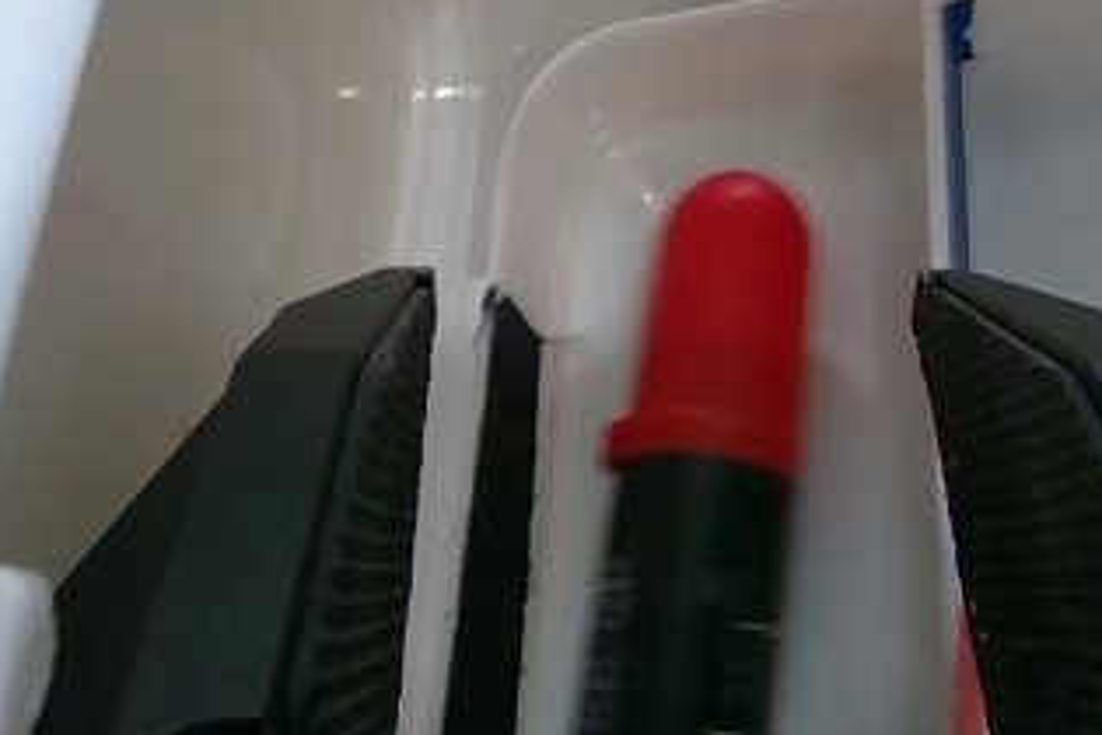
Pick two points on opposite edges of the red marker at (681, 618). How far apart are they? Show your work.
Actual size ≈ 1.9 cm
Edges: (597, 607), (778, 631)
Size in pixels = √((778 - 597)² + (631 - 607)²) = 183 px
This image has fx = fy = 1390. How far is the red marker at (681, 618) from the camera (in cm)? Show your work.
Distance from the camera = focal length × actual size / size in pixels = 1390 × 1.9 / 183 = 14.4 cm
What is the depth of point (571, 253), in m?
0.180
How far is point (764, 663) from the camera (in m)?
0.142
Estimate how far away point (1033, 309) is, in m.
0.087
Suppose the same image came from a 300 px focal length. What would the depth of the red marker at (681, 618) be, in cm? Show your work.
Distance from the camera = focal length × actual size / size in pixels = 300 × 1.9 / 183 = 3.1 cm
